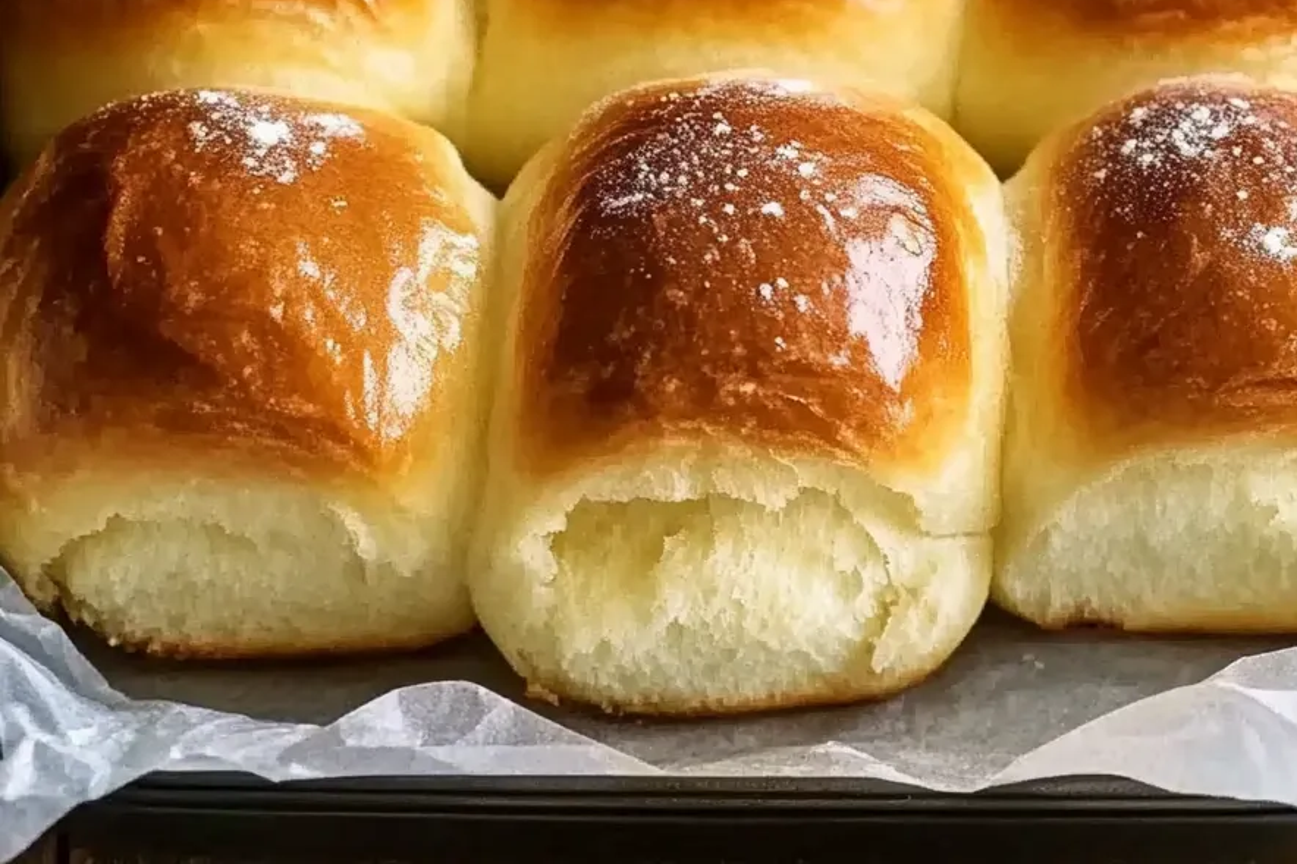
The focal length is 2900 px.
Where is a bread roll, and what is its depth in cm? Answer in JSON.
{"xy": [741, 402], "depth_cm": 33.9}
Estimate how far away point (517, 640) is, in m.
0.35
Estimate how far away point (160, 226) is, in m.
0.35
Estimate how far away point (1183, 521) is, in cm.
34.8
